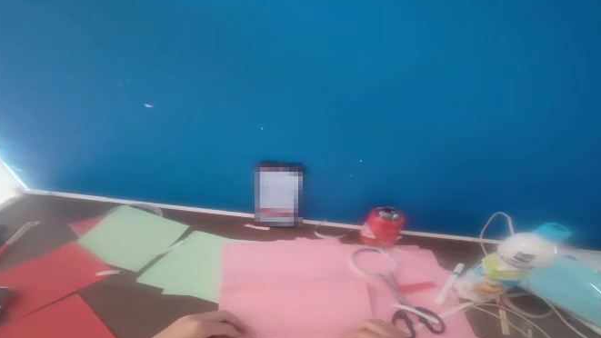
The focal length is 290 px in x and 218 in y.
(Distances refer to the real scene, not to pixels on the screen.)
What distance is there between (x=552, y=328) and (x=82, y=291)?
0.688 m

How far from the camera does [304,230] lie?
1.772 ft

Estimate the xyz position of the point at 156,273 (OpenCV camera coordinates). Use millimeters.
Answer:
(-219, 204, 409)

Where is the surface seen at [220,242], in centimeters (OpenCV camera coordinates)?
(-13.9, 16.7, 48.5)

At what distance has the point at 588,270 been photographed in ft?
1.507

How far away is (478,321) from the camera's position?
356 mm

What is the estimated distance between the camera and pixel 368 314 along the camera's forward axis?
1.138ft

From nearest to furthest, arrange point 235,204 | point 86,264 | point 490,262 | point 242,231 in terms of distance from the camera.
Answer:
point 490,262, point 86,264, point 242,231, point 235,204

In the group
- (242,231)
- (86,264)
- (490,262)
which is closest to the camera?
(490,262)

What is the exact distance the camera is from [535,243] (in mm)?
320

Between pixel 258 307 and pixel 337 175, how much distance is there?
70.5cm

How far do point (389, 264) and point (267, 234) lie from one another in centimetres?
23.3

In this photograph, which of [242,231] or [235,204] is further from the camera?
[235,204]

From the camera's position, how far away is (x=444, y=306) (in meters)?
0.374

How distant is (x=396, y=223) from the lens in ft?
1.582

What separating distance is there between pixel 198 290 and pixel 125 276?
11.5 cm

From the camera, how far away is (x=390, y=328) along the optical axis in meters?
0.293

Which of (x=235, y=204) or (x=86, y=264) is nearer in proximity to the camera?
(x=86, y=264)

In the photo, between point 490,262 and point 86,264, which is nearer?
point 490,262

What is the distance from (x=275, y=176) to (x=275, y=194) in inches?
1.60

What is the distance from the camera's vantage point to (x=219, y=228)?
1.726ft

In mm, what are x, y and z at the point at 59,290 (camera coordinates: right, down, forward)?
(-329, 215, 368)

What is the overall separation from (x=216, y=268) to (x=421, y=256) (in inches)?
14.24
